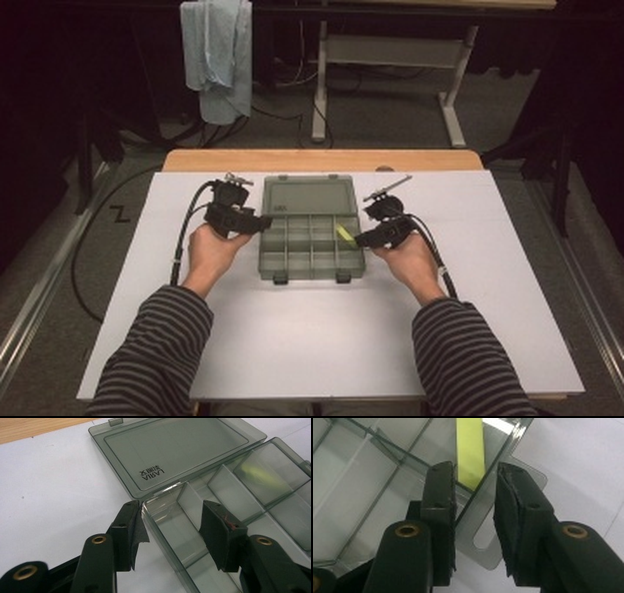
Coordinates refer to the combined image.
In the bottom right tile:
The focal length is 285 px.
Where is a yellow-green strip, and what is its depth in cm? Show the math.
Position in the image: (469, 427)
Edge pixels: (455, 426), (481, 425)
Span in the image = sqrt((481 - 455)^2 + (426 - 425)^2) = 26 px
Real span: about 1.3 cm
Distance from the camera = focal length * real span / span in the image = 285 * 1.3 / 26 = 14.2 cm
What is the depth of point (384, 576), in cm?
5.6
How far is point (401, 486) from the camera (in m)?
0.149
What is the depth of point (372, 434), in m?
0.113
